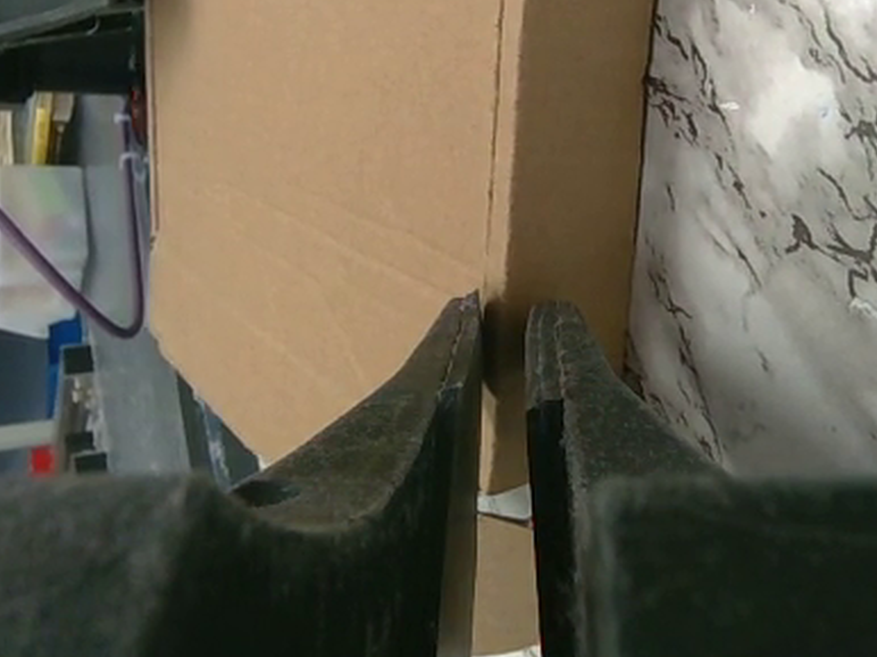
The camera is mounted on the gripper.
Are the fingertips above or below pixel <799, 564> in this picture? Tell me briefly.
The fingertips appear above pixel <799, 564> in the picture.
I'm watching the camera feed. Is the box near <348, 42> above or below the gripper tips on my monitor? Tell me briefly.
The box near <348, 42> appears above the gripper tips in the 2D image.
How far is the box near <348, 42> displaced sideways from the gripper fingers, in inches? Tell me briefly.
Should be 1.3 inches to the left.
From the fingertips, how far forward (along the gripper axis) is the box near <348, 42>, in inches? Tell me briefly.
The box near <348, 42>: 2.4 inches.
